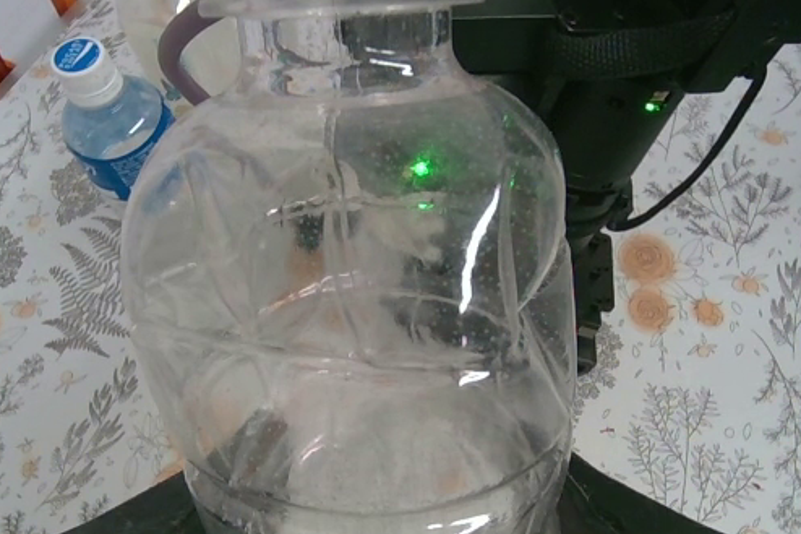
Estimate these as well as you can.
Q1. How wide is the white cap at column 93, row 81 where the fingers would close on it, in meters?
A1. Something like 0.028m.

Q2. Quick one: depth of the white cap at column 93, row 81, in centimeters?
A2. Around 33.7cm.

